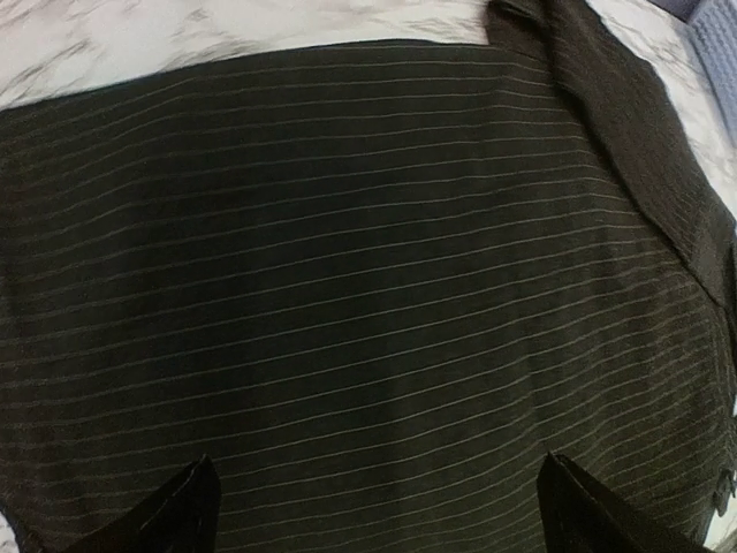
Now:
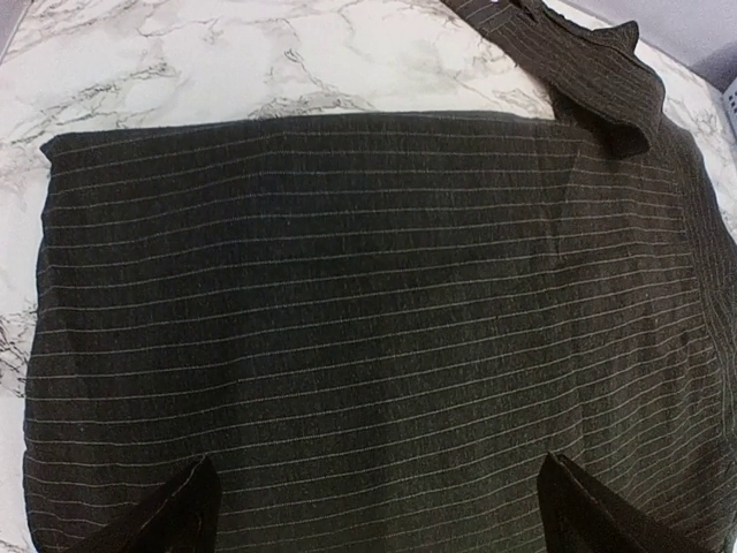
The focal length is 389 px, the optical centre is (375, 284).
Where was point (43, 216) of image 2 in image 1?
out of view
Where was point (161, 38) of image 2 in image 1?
[86, 16]
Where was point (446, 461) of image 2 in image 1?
[364, 403]
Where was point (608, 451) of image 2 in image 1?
[567, 395]
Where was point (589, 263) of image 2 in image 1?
[527, 184]
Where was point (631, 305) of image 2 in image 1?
[583, 232]
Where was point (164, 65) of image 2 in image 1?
[86, 41]
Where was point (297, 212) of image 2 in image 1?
[196, 153]
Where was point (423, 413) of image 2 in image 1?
[333, 349]
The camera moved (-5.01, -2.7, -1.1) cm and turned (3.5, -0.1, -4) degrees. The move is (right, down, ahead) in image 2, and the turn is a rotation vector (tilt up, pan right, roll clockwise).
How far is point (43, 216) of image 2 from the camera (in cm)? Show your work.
Match in image 1: out of view, so can't triangulate
Depth by eye ≈ 16.5 cm
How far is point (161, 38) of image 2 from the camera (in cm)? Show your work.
Match in image 1: (86, 16)
Lens distortion: too large to triangulate
Depth by eye ≈ 20.8 cm
